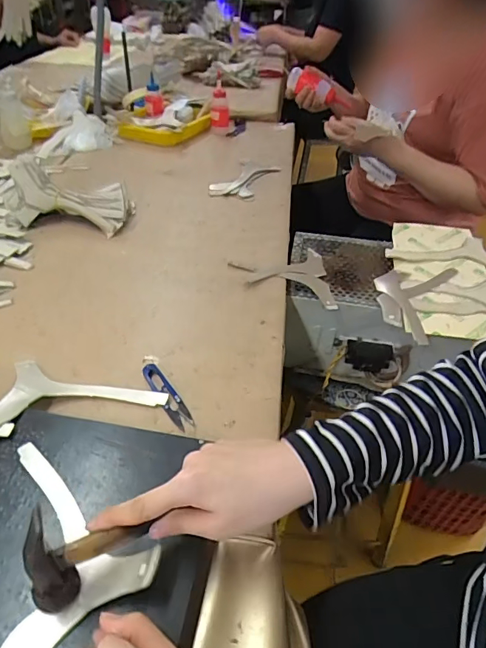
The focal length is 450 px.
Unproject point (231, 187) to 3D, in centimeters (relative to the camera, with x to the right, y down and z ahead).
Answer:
(-2.4, -28.7, 95.6)

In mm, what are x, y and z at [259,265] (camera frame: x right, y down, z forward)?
(26, -91, 717)

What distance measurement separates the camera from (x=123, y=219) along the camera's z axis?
795mm

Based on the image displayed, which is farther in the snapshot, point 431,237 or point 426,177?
point 426,177

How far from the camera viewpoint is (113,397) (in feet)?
1.686

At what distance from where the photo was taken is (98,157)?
3.561ft

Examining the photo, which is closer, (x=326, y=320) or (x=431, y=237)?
(x=326, y=320)

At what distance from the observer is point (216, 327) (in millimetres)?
614

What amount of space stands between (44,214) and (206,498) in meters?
0.664

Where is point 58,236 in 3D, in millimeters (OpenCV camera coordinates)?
(-319, -151, 787)

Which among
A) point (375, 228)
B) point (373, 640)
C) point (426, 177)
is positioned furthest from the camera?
point (375, 228)

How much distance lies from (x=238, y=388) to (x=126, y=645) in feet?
0.918

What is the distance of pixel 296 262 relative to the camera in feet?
2.504

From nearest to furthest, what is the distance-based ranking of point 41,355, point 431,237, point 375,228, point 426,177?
point 41,355
point 431,237
point 426,177
point 375,228

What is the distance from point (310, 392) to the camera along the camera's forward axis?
0.767m

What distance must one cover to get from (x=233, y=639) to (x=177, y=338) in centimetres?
34.5

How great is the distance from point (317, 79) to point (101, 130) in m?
0.548

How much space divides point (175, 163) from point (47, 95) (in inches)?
20.15

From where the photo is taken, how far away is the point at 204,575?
1.237 feet

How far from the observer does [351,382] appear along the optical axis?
782mm

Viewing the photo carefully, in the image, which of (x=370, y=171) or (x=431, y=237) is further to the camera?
(x=370, y=171)

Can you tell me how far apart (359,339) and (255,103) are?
1.201 m

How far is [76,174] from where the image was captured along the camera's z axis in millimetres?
1043
